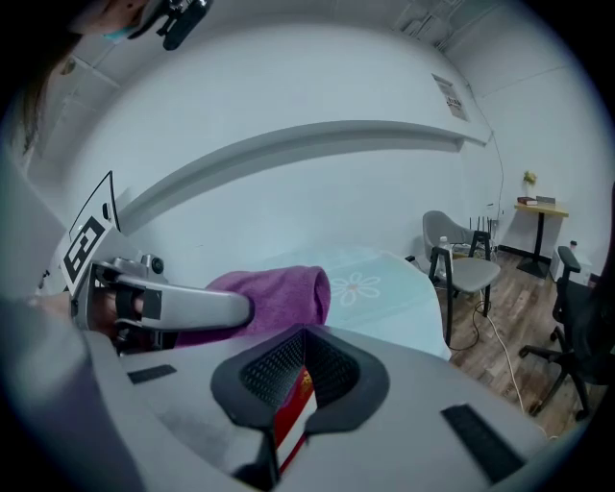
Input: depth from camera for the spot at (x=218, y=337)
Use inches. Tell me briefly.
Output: Along the camera's viewing axis, the spot at (x=218, y=337) is 3.4 inches out.
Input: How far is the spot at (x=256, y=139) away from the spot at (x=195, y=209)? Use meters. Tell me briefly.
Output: The real-world distance between the spot at (x=256, y=139) and the spot at (x=195, y=209) is approximately 0.591 meters.
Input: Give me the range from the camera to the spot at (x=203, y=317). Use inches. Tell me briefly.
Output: The range from the camera to the spot at (x=203, y=317) is 3.1 inches.
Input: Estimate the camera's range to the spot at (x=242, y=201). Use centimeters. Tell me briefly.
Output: The spot at (x=242, y=201) has a depth from the camera of 84.3 centimeters.
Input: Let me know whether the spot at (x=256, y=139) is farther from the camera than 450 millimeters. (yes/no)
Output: Yes
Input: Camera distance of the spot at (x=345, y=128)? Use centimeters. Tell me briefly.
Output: In this image, the depth of the spot at (x=345, y=128) is roughly 76.0 centimeters.
